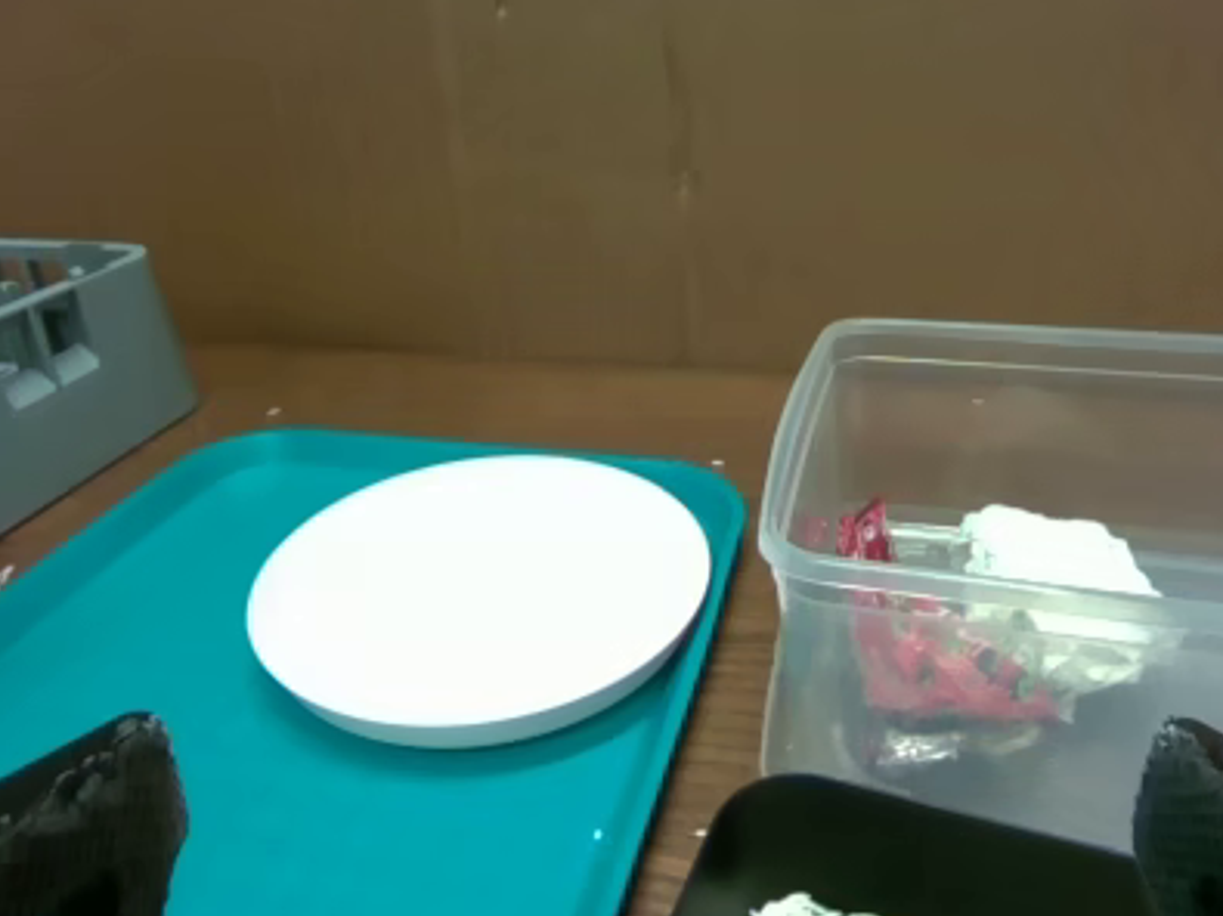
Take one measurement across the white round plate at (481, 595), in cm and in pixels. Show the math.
Real span ~ 17.7 cm
Edges: (258, 657), (703, 546)
Span in pixels = sqrt((703 - 258)**2 + (657 - 546)**2) = 459 px
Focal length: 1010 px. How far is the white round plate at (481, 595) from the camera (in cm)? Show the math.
Distance = focal length * real span / span in pixels = 1010 * 17.7 / 459 = 38.9 cm
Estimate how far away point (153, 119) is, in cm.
67.7
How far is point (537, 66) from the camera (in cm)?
58.9
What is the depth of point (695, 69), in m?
0.57
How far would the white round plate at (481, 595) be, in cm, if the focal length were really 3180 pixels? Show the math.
Distance = focal length * real span / span in pixels = 3180 * 17.7 / 459 = 122.6 cm
